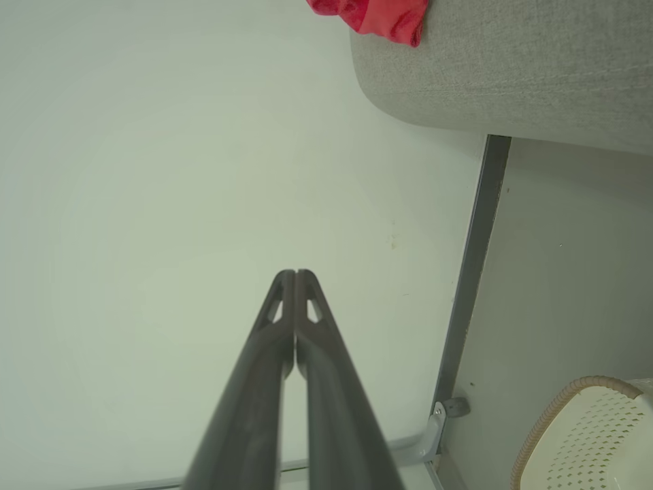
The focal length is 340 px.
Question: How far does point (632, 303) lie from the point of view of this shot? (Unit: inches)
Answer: 17.4

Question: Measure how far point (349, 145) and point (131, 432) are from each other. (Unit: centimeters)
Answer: 80.3

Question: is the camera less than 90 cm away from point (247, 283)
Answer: yep

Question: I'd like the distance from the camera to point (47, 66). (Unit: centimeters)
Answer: 44.0

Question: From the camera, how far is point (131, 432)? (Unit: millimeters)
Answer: 724

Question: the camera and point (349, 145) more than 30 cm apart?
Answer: yep

